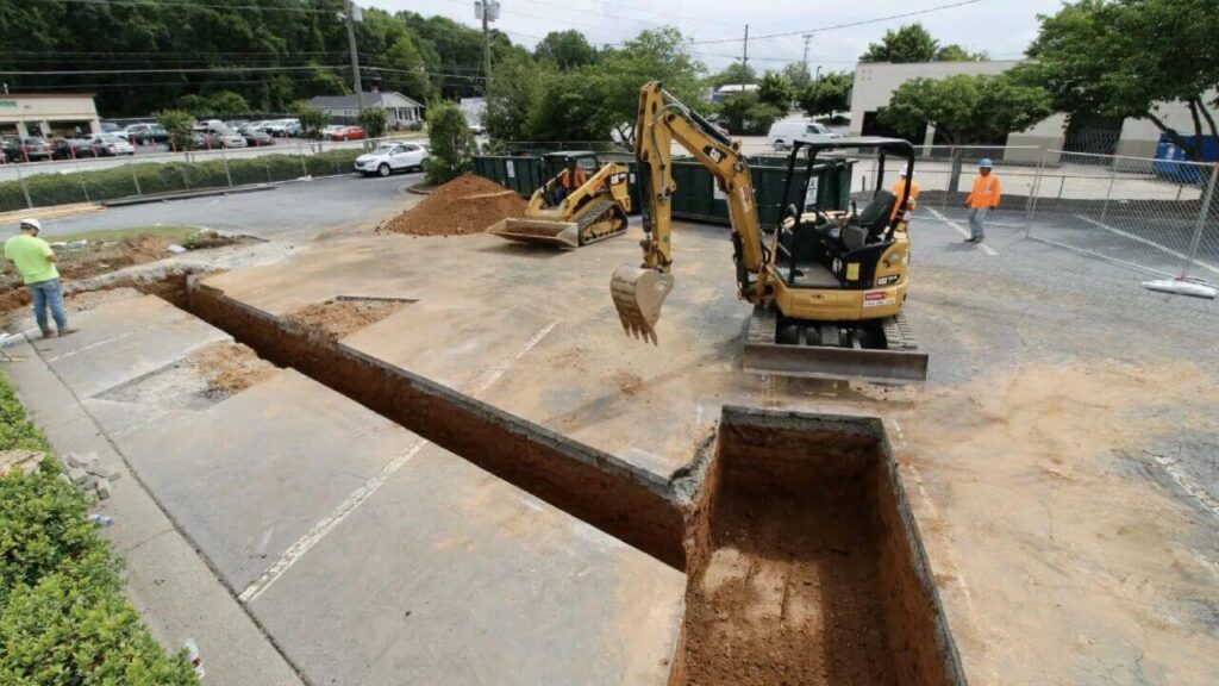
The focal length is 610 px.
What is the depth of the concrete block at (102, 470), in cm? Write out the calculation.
Edges: (88, 463), (117, 479)
True size ≈ 31.0 cm
Size in the image = √((117 − 88)² + (479 − 463)²) = 33 px
Distance from the camera = focal length × true size / size in the image = 610 × 31.0 / 33 = 573.0 cm
